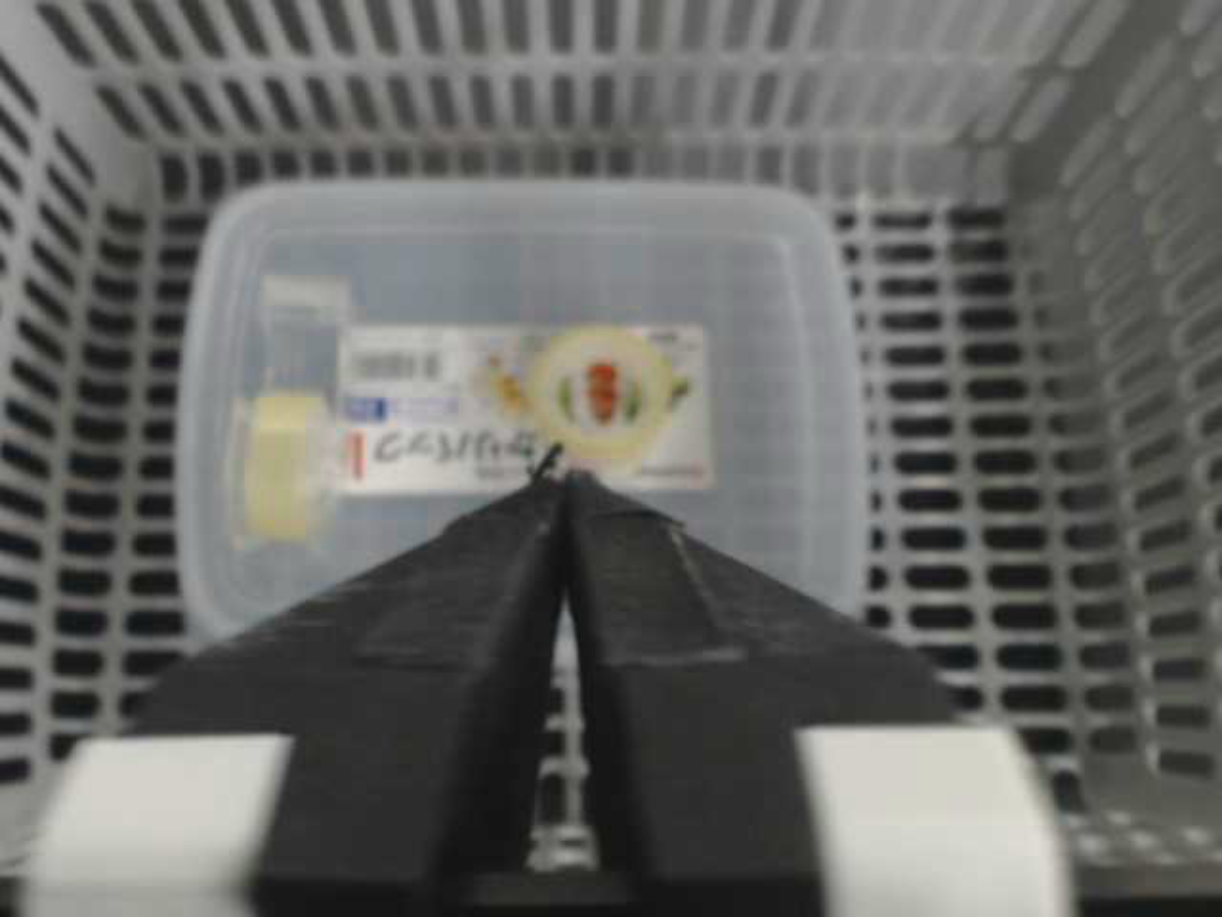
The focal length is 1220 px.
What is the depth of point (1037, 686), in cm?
41.9
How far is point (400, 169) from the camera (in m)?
0.48
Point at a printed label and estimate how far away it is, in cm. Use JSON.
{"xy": [440, 411], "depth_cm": 36.5}
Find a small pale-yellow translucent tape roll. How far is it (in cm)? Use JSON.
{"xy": [287, 447], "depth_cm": 32.5}
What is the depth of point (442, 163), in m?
0.48
